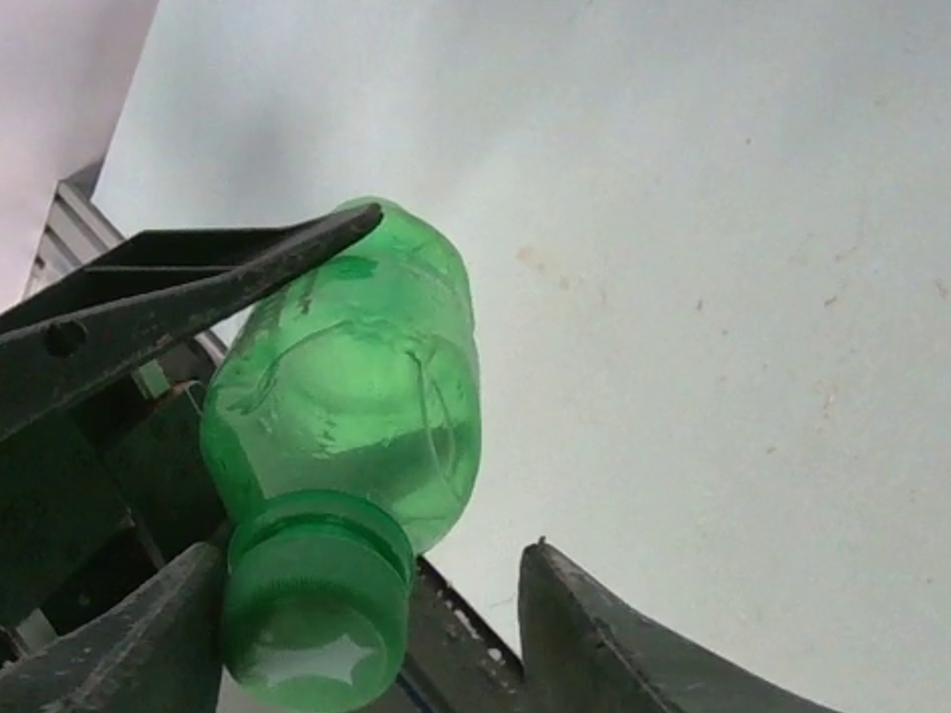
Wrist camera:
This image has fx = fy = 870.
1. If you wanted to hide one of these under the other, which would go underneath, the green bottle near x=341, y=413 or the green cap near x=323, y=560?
the green cap
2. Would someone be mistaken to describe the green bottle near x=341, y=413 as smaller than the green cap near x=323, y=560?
yes
